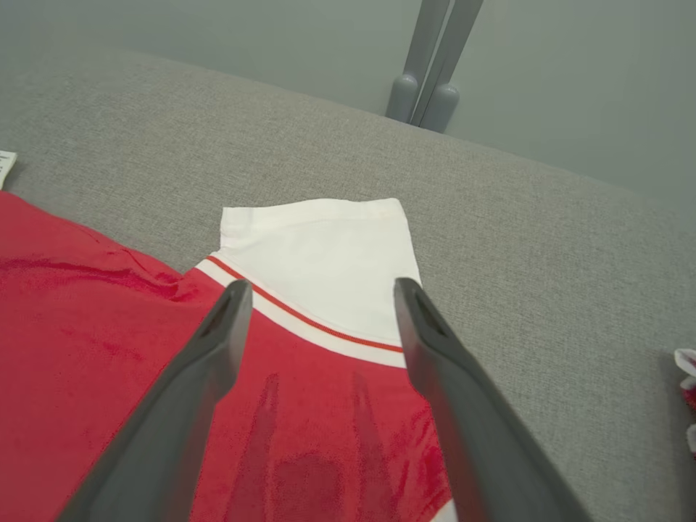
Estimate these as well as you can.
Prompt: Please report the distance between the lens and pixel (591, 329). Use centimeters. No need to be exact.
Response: 26 cm

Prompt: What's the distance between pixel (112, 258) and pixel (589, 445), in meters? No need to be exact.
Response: 0.31 m

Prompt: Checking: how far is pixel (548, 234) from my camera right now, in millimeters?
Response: 298 mm

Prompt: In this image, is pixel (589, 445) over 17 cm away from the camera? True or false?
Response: true

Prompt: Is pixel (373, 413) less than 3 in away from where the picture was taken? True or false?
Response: false

